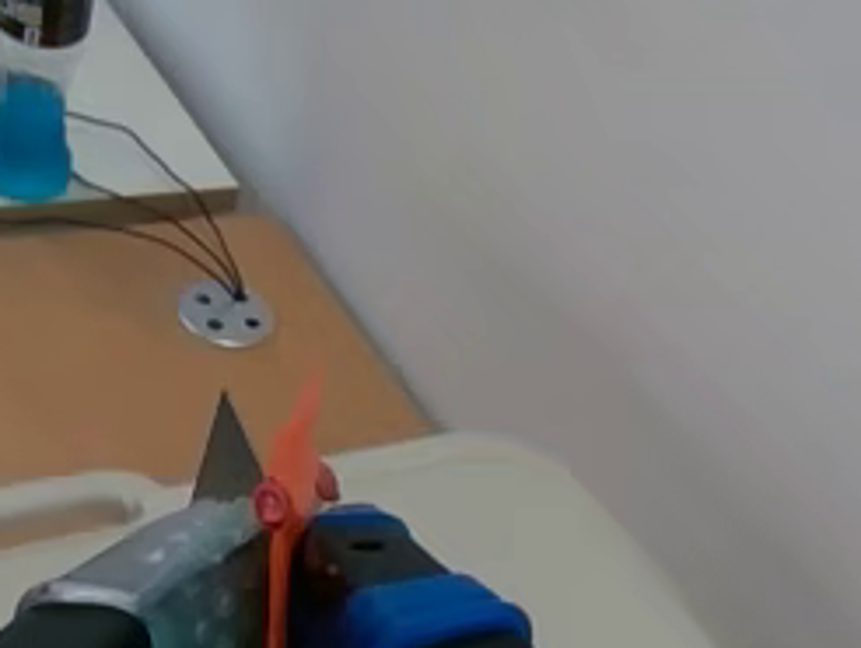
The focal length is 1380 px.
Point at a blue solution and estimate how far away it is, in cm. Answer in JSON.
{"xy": [26, 148], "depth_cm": 103.9}
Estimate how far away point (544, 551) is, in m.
0.64
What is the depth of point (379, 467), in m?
0.65
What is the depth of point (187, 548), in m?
0.12
